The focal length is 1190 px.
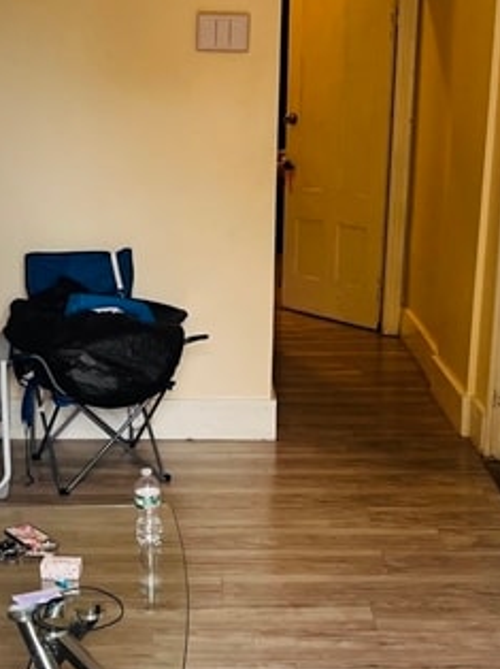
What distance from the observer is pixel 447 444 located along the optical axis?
4.67 meters

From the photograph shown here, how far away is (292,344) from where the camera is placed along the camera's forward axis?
247 inches

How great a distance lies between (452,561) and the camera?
11.8ft

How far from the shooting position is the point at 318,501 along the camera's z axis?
404 centimetres

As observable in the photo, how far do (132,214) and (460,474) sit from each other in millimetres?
1566

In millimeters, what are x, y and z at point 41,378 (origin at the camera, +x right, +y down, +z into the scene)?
(-727, 153, 4099)

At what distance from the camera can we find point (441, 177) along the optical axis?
5392mm

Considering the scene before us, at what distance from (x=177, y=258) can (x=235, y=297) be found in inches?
10.6

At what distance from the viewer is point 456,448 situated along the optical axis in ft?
15.2

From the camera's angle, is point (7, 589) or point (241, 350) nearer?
point (7, 589)

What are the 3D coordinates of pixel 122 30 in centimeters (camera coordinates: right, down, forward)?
(-47, -112, 441)

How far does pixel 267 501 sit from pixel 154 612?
147 centimetres

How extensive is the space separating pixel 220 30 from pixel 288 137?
2.59 metres

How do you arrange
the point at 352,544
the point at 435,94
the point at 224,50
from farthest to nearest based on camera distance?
the point at 435,94 > the point at 224,50 > the point at 352,544

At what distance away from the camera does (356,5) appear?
629cm

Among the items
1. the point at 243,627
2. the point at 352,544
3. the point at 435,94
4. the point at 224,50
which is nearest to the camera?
the point at 243,627

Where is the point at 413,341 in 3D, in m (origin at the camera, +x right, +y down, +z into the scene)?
(0.83, 0.04, 6.08)

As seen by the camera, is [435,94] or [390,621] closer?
[390,621]

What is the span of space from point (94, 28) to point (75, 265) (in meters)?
0.87

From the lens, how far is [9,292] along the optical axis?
4592mm

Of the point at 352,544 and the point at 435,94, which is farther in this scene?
the point at 435,94

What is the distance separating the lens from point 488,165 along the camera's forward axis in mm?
4510

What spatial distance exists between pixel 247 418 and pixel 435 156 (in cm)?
169
